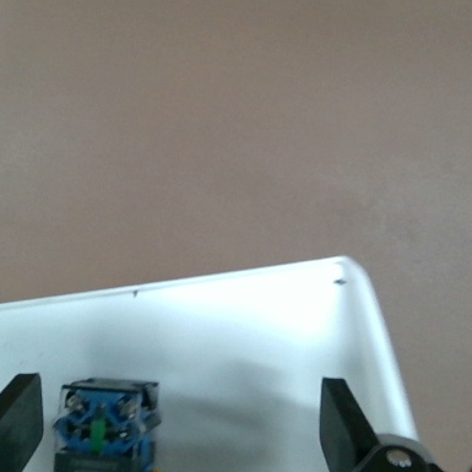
### What tool-frame translation puts the tip on the drawer at pixel <250, 334>? A rough figure will do.
3 cm to the right; 0 cm up; 4 cm forward

